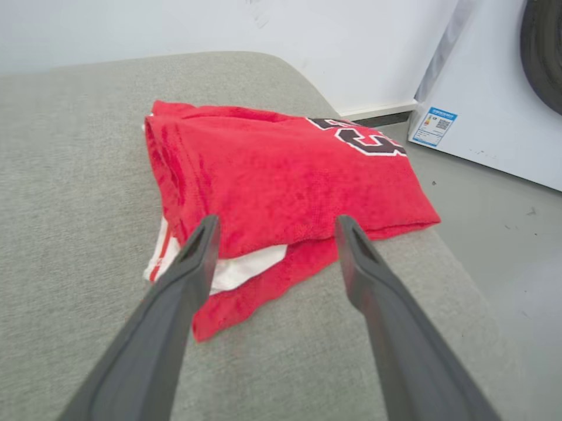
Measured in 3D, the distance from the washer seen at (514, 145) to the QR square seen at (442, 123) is 176 millimetres.
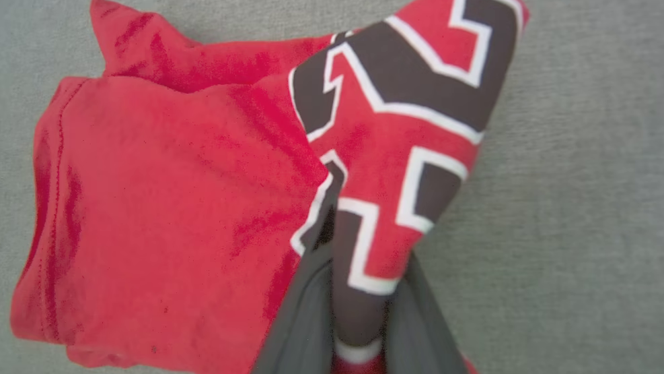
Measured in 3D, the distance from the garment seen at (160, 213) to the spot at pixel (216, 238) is 31 millimetres.
